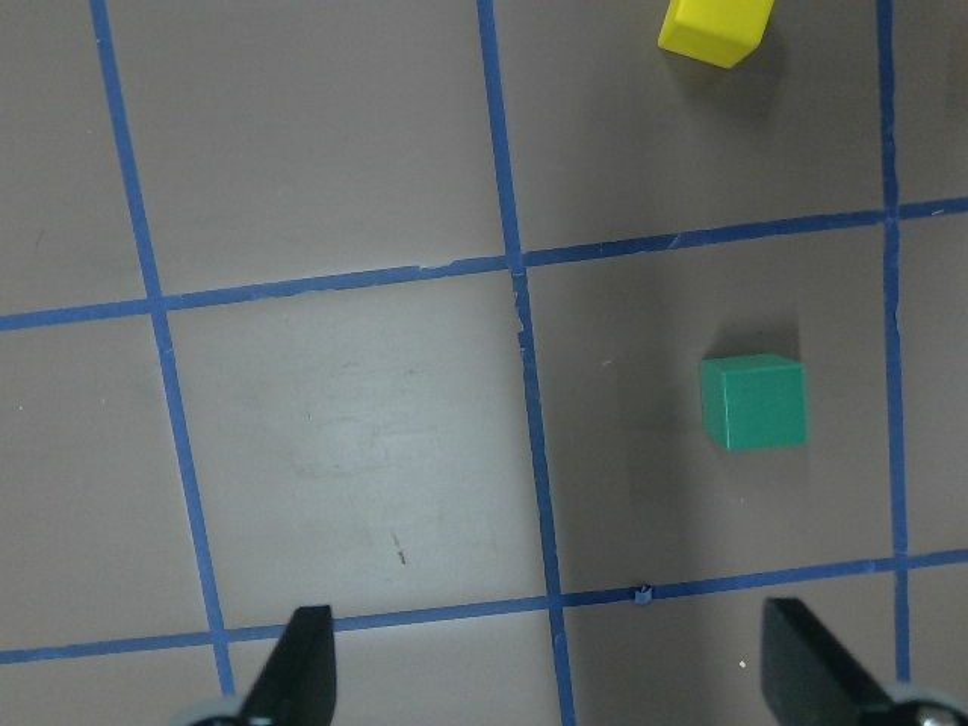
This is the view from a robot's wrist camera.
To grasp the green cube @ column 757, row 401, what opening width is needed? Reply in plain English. 6.0 centimeters or so.
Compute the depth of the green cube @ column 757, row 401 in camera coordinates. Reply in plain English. Estimated at 41.9 centimeters.
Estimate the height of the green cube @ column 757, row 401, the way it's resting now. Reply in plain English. Its top is 5.0 centimeters up.
